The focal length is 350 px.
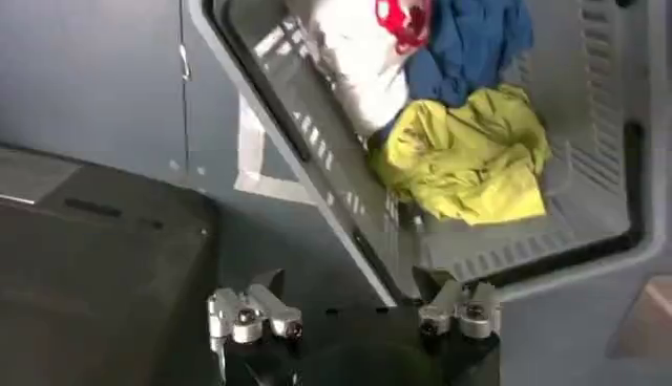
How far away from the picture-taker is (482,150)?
434 millimetres

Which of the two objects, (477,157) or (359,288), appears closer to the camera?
(477,157)

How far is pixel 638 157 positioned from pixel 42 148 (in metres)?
0.850

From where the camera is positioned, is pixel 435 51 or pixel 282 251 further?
pixel 282 251

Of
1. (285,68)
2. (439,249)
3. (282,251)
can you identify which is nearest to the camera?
(285,68)

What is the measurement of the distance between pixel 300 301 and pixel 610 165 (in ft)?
2.030

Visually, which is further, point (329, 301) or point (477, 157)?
point (329, 301)

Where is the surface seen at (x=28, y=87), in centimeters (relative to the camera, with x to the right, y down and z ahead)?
(-48.8, -17.4, 54.6)

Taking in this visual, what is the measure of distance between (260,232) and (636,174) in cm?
56.5

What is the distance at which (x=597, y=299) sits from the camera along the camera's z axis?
2.359 feet

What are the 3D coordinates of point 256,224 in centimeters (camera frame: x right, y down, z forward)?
(-15.4, 5.3, 66.8)

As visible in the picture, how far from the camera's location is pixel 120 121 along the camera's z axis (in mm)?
568

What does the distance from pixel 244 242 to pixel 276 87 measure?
427mm

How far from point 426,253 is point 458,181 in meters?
0.113

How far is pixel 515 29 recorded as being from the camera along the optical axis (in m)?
0.404

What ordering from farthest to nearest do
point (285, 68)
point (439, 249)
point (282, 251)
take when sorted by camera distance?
point (282, 251) → point (439, 249) → point (285, 68)

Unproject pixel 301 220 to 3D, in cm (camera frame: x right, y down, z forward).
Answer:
(-6.7, 4.4, 65.9)

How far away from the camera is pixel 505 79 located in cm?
45.8

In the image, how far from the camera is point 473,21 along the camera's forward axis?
0.399m

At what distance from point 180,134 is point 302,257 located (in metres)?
0.325

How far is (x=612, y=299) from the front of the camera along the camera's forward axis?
2.353 feet

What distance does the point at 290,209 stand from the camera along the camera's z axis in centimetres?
64.4

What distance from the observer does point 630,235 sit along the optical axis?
1.246 feet
